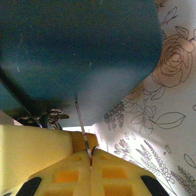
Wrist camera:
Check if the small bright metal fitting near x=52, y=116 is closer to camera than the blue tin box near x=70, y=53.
No.

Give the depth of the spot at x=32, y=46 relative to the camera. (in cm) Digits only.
5.2

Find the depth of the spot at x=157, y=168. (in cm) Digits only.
9.6

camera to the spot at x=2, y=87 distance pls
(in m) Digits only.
0.063

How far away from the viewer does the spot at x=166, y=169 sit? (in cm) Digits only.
8.9

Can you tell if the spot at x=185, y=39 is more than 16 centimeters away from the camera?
No.

